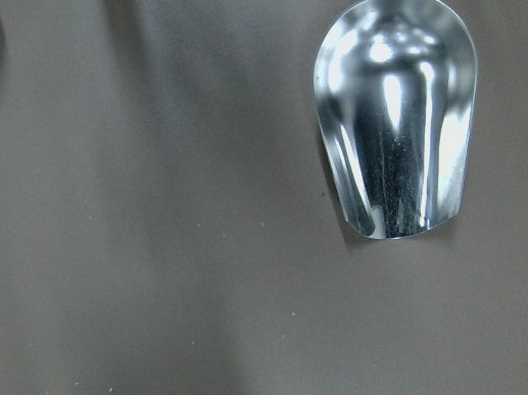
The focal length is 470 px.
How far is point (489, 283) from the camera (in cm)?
30.3
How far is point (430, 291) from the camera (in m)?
0.31
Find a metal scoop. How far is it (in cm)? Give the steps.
Position in the image: (395, 64)
Opposite edges: (318, 110), (472, 110)
Size in the image = 472 − 318 = 154 px
Actual size ≈ 9.1 cm
Distance = focal length × actual size / size in the image = 470 × 9.1 / 154 = 27.8 cm
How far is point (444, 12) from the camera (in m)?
0.27
